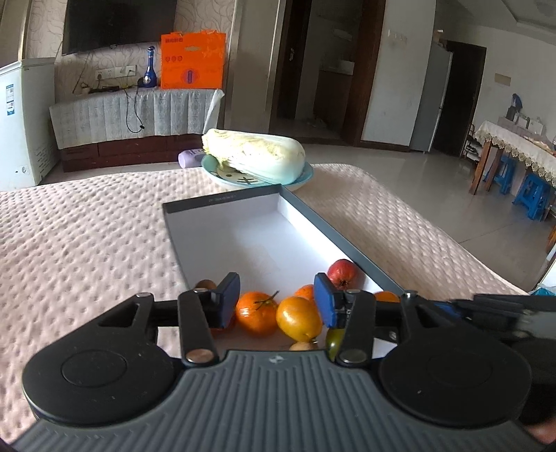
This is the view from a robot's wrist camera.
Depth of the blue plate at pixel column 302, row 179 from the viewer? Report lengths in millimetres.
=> 460 mm.
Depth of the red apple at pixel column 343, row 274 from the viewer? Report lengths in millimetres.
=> 253 mm.
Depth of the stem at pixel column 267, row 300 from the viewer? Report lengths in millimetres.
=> 205 mm.
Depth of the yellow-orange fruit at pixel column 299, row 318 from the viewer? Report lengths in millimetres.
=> 183 mm.
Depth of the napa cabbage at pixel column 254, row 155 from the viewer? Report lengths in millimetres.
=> 433 mm.
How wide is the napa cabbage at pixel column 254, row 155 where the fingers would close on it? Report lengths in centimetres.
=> 7.7 cm.
